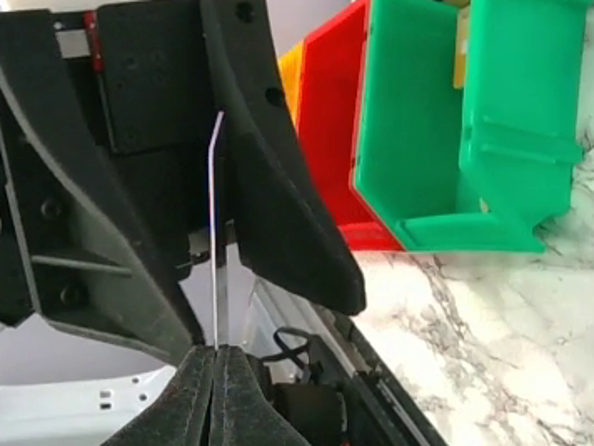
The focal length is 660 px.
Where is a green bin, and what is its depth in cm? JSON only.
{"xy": [459, 197], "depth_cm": 46.0}
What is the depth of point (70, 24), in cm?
19.9
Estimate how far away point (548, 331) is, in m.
0.38
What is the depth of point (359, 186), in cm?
43.8
